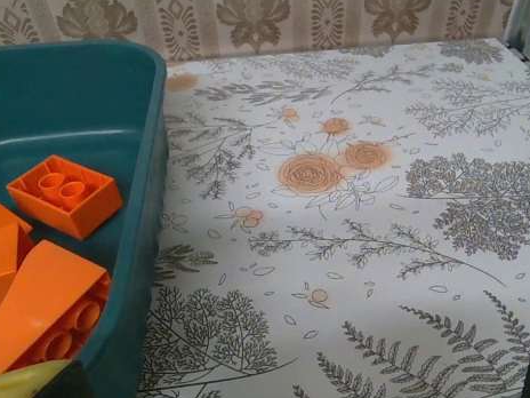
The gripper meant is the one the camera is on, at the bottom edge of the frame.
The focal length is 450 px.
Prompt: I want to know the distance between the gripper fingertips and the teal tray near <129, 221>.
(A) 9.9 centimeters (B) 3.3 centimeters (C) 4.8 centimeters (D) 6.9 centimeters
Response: A

